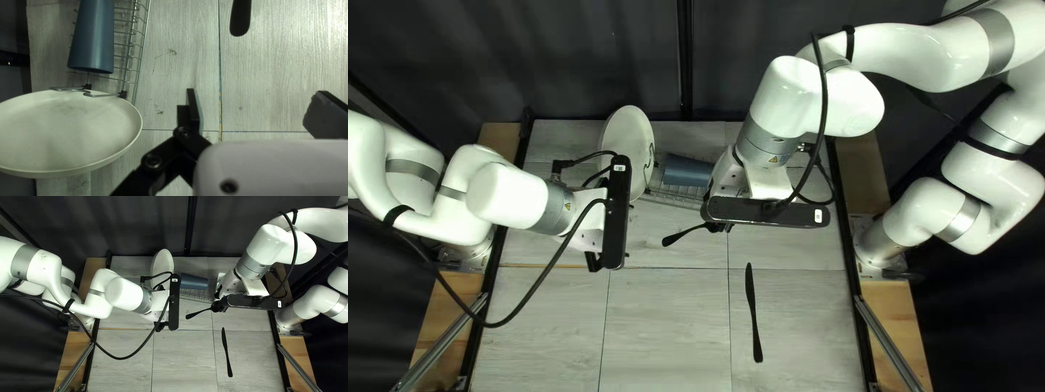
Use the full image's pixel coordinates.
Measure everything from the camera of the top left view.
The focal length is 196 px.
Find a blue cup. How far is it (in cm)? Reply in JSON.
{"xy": [92, 39], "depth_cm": 36.7}
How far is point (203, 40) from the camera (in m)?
0.424
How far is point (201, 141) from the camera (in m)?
0.100
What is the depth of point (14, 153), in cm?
27.3
